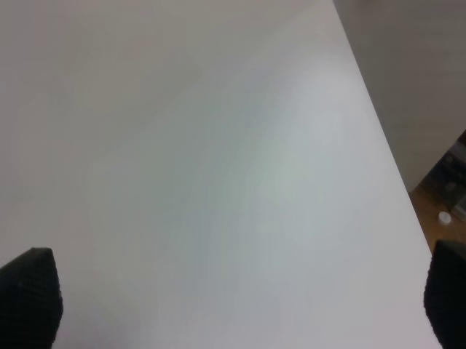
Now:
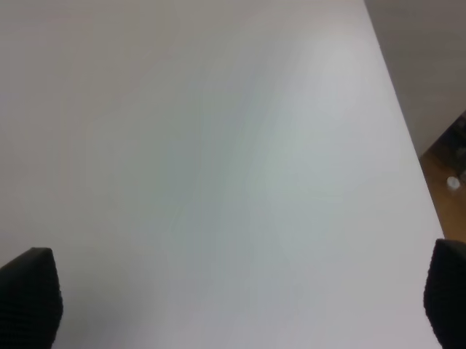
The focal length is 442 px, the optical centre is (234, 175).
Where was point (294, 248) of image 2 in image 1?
[287, 264]
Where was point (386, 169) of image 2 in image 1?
[373, 189]
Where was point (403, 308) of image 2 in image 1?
[394, 321]
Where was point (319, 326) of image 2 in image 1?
[312, 338]
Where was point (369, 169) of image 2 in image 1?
[357, 190]
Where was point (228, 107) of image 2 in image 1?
[223, 134]
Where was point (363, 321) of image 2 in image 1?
[355, 333]
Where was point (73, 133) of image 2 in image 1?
[75, 158]
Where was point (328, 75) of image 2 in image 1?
[315, 105]
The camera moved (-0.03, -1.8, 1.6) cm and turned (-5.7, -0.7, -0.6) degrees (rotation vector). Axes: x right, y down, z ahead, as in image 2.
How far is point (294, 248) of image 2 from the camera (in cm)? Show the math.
In image 1: (287, 264)
Lens distortion: small
Without the rotation = (287, 264) rotated by (5.7, 0.7, 0.6) degrees = (291, 220)
Parallax in y = 220 - 248 = -28 px
Pixels from centre = 220 - 175 = 45 px
Depth = (focal length · move down - pixels from centre · move ahead) / parallax = (442 · (-1.8) - 45 · 1.6) / (-28) = (-795.6 - 72) / (-28) = -867.6 / (-28) = 31.0 cm
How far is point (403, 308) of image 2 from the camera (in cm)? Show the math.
In image 1: (394, 321)
Lens distortion: small
Without the rotation = (394, 321) rotated by (5.7, 0.7, 0.6) degrees = (394, 276)
Parallax in y = 276 - 308 = -32 px
Pixels from centre = 276 - 175 = 101 px
Depth = (focal length · move down - pixels from centre · move ahead) / parallax = (442 · (-1.8) - 101 · 1.6) / (-32) = (-795.6 - 161.6) / (-32) = -957.2 / (-32) = 29.9 cm
